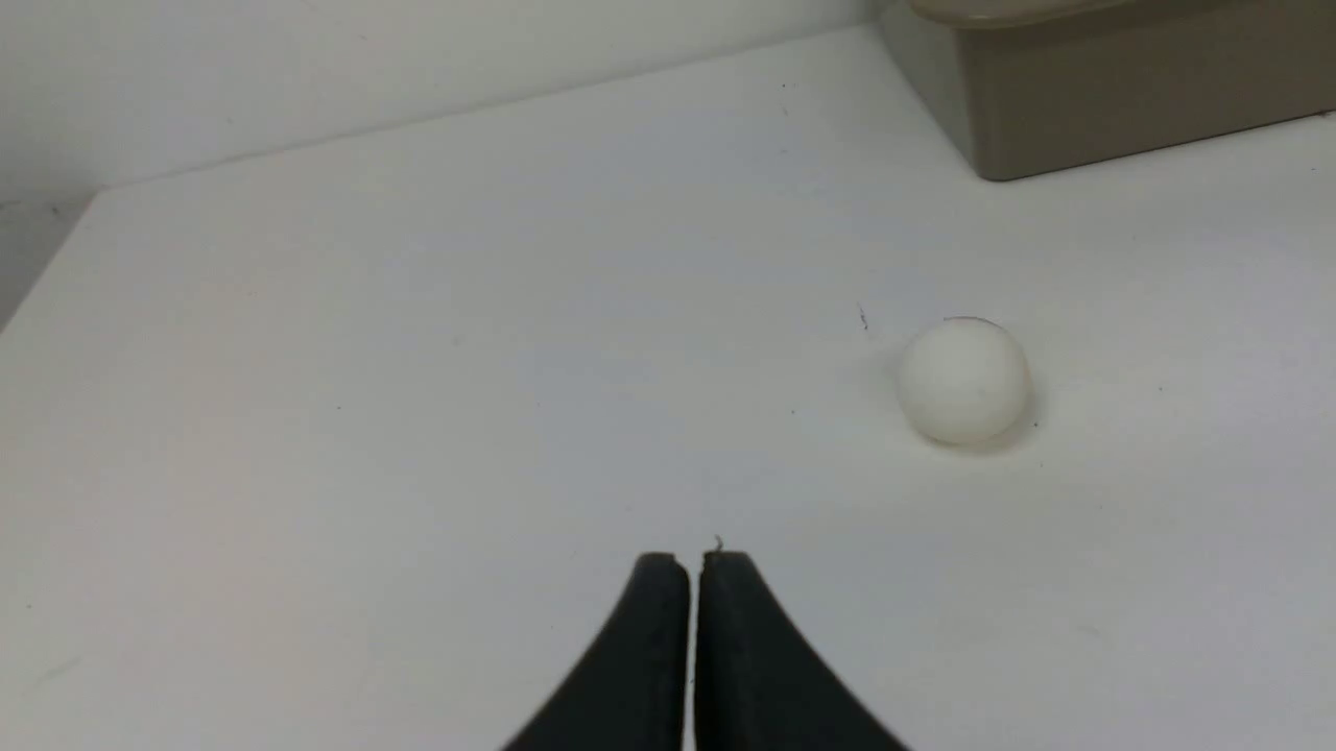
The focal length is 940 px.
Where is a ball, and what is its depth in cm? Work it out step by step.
Location: (962, 382)
Edges: (903, 411), (1022, 352)
Apparent size = √((1022 - 903)² + (411 - 352)²) = 133 px
Actual size ≈ 4.0 cm
Distance from the camera = focal length × actual size / apparent size = 940 × 4.0 / 133 = 28.3 cm
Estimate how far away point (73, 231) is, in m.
0.516
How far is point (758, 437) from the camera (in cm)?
31.9
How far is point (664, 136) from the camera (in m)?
0.487
